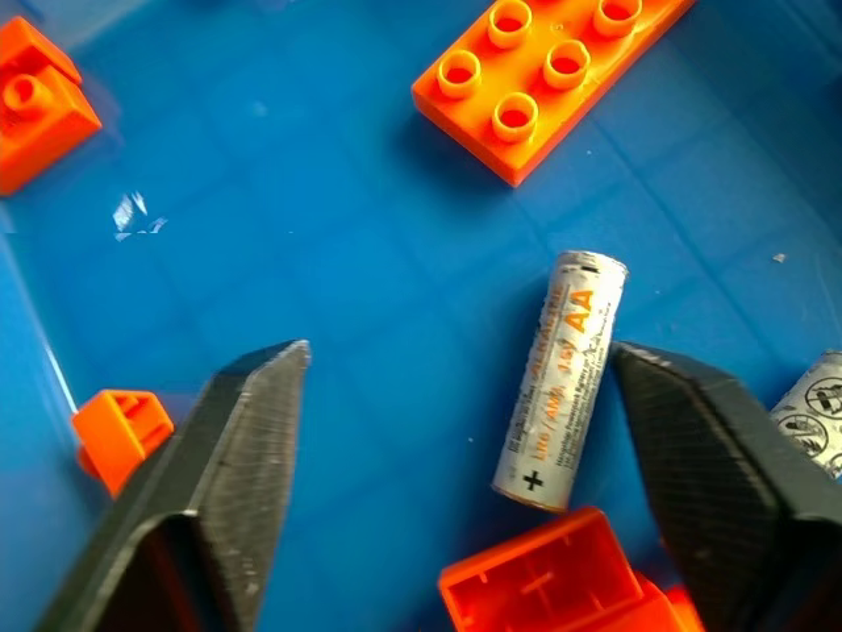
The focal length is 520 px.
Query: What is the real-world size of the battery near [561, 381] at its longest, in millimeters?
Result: Somewhere around 48 millimeters.
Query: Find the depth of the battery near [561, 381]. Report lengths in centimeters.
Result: 9.5 centimeters or so.
